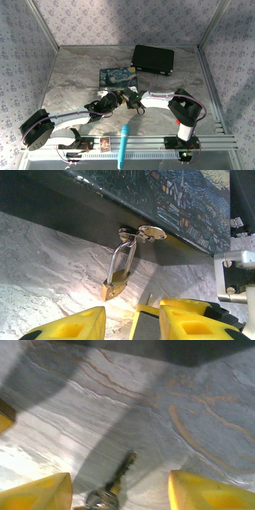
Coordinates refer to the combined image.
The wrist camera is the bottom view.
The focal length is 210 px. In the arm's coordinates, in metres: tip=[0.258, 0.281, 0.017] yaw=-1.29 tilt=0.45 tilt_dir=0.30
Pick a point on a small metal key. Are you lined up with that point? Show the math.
Small metal key: pixel (108, 492)
Spot straight below the gripper: (120, 480)
Gap right in the picture ≈ -0.006 m
Gap up in the picture ≈ -0.006 m
Picture right, in the arm's axes = (cos(yaw), sin(yaw)) = (cos(-1.29), sin(-1.29)) = (0.277, -0.961)
Picture up, in the arm's axes = (-sin(yaw), cos(yaw)) = (0.961, 0.277)
Move = gap right × picture right + gap up × picture up = -0.006 × (0.277, -0.961) + (-0.006) × (0.961, 0.277) = (-0.007, 0.004) m
Target = tip + move = (0.258, 0.281) + (-0.007, 0.004) = (0.251, 0.285) m
Length of the move = √((-0.007)² + 0.004²) = 0.008 m
Lined up (within 0.02 m)? 0.008 < 0.02, so yes
